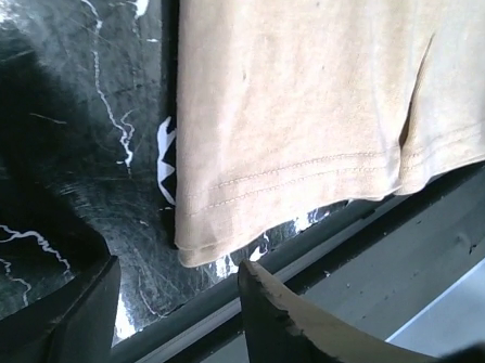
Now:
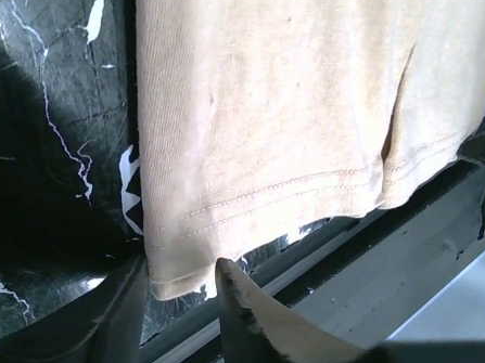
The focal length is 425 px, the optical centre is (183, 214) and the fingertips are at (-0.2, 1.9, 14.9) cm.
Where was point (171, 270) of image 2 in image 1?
[199, 237]
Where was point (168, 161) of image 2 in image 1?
[203, 133]
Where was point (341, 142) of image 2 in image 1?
[361, 125]
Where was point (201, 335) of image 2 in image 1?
[223, 311]
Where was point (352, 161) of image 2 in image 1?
[371, 145]
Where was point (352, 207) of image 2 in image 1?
[370, 190]
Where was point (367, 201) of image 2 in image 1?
[384, 184]
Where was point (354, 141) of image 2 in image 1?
[374, 125]
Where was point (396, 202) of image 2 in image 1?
[412, 188]
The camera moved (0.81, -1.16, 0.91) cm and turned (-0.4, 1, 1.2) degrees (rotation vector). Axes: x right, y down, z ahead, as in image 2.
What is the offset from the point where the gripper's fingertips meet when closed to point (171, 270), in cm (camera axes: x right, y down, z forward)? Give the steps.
Match in image 1: (199, 237)
Lens distortion: small
Corrected for the turn = (199, 237) rotated by (0.4, -1, -1.2) degrees = (192, 234)
Shift in y = 234 - 270 = -36 px
Pixels from centre = 234 - 214 = 20 px
Depth = (focal length × move down - pixels from centre × move ahead) / shift = (425 × (-1.16) - 20 × 0.91) / (-36) = (-493 - 18.2) / (-36) = -511.2 / (-36) = 14.2 cm
Right of the camera = (x - centre x) × depth / focal length = (171 - 183) × 14.2 / 425 = -0.4 cm
Down from the camera = (y - centre y) × depth / focal length = (270 - 214) × 14.2 / 425 = 1.9 cm
From the fingertips = (right, down, depth) - fingertips = (-0.4, 1.9, 14.2) - (-0.2, 1.9, 14.9) = (-0.2, 0.0, -0.7) cm
Between the fingers? yes
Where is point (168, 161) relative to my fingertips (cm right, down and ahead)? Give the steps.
Match in image 1: (203, 133)
Lens distortion: small
Corrected for the turn = (203, 133) rotated by (0.4, -1, -1.2) degrees = (194, 130)
Shift in y = 130 - 161 = -31 px
Pixels from centre = 130 - 214 = -84 px
Depth = (focal length × move down - pixels from centre × move ahead) / shift = (425 × (-1.16) - (-84) × 0.91) / (-31) = (-493 - (-76.44)) / (-31) = -416.56 / (-31) = 13.4 cm
Right of the camera = (x - centre x) × depth / focal length = (168 - 183) × 13.4 / 425 = -0.5 cm
Down from the camera = (y - centre y) × depth / focal length = (161 - 214) × 13.4 / 425 = -1.7 cm
From the fingertips = (right, down, depth) - fingertips = (-0.5, -1.7, 13.4) - (-0.2, 1.9, 14.9) = (-0.3, -3.6, -1.5) cm
Between the fingers? no
